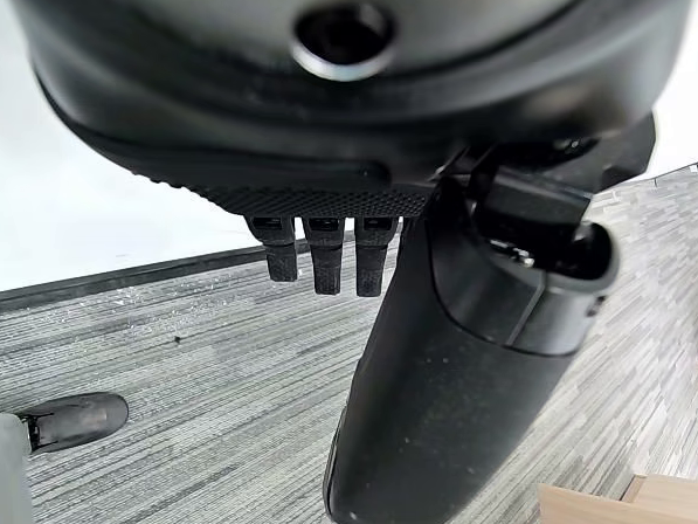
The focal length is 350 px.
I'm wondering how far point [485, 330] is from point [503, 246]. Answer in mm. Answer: roughly 18 millimeters
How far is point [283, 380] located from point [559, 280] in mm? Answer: roughly 632 millimeters
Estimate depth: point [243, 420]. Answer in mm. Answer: roughly 590 millimeters
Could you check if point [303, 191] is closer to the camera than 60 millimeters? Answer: no
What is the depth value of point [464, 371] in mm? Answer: roughly 72 millimeters
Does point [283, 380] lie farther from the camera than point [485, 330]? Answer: yes
